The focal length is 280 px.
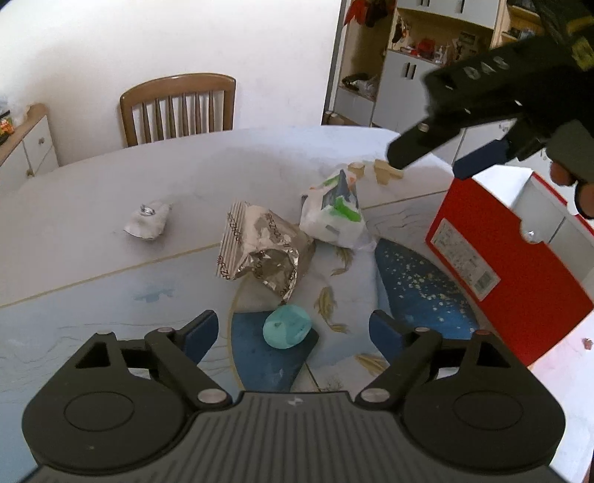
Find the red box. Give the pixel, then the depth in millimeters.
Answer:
(498,268), 227 millimeters

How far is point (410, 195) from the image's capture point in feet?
1.31

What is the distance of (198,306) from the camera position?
0.22m

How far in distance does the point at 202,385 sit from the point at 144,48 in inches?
44.69

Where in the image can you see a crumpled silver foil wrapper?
[260, 247]

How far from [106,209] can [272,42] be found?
1.05 metres

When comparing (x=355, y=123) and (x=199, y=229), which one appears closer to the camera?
(x=199, y=229)

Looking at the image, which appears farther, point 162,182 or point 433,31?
point 433,31

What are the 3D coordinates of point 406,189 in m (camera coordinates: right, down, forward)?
(0.179, -0.092, 0.414)

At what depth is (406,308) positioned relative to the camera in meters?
0.25

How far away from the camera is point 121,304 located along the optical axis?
20.9 centimetres

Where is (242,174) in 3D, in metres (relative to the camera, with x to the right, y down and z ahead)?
(-0.074, -0.103, 0.382)

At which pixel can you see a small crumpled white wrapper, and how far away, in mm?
(147, 219), 255 mm

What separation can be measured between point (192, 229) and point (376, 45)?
10.133 ft

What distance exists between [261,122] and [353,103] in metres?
1.87

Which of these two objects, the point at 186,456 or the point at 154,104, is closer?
the point at 186,456

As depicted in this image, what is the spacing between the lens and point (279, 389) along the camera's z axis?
0.18 m

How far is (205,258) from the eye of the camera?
0.26 meters

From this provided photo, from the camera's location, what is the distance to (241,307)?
22.9 cm

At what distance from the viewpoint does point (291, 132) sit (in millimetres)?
516
